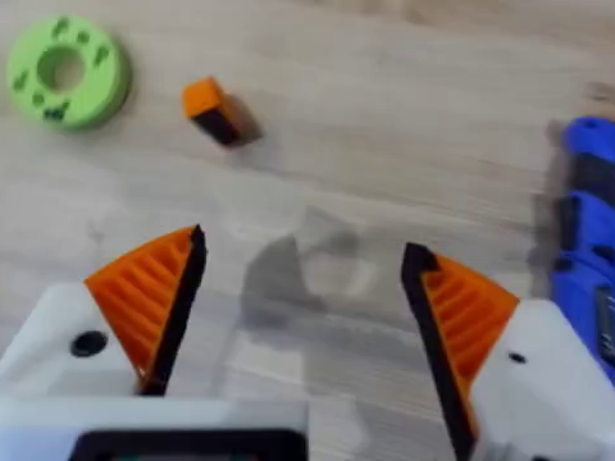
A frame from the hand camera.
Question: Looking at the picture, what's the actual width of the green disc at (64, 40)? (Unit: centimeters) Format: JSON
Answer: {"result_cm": 9.0}

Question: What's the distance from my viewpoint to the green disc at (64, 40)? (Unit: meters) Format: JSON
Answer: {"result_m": 0.347}

